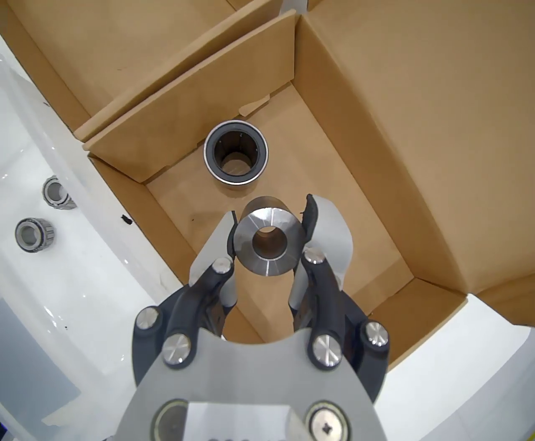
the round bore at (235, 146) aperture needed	5.1 centimetres
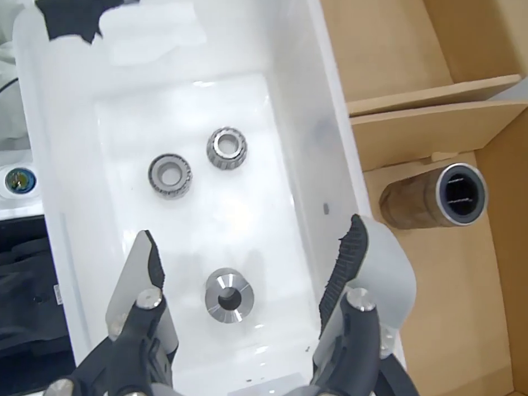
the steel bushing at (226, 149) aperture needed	3.7 centimetres
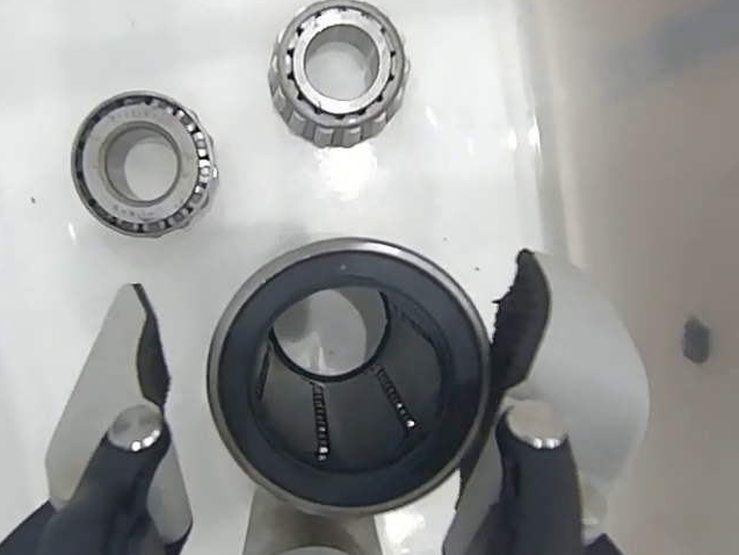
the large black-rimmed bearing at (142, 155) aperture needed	3.8 centimetres
